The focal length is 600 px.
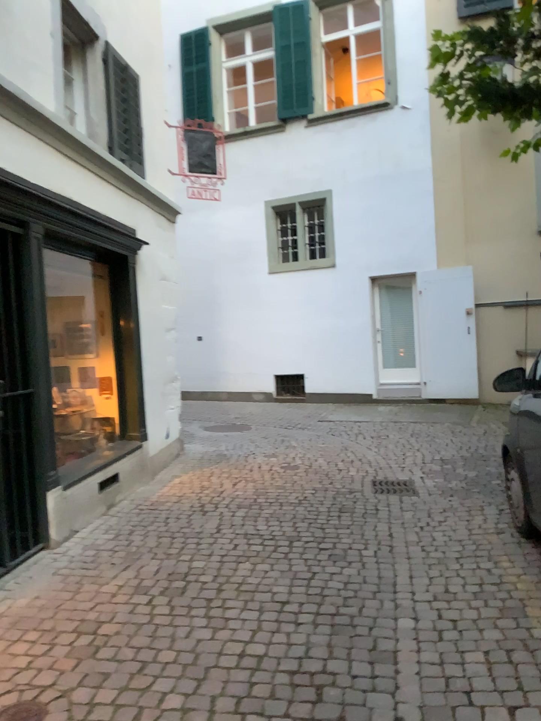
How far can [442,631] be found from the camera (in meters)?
2.73

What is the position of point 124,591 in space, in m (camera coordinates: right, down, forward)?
(-0.79, 1.30, 3.26)

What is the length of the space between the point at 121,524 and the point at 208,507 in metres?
0.71

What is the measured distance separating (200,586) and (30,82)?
3.52m

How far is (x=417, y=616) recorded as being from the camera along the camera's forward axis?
2.88 m

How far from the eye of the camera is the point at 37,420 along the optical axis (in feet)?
13.5

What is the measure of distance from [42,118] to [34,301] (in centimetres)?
134

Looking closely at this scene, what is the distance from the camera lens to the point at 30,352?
406 centimetres

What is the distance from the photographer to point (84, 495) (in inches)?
177

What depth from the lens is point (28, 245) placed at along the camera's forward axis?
404cm

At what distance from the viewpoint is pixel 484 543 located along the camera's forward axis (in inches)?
148

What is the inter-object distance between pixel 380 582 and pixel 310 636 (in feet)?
2.31

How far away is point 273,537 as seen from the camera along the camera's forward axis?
4062 mm

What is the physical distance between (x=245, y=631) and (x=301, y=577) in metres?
0.67

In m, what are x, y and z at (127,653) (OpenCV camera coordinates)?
(-0.63, 1.33, 2.63)

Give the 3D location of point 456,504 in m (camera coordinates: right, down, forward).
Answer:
(1.44, 1.17, 4.59)

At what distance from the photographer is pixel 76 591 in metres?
3.27
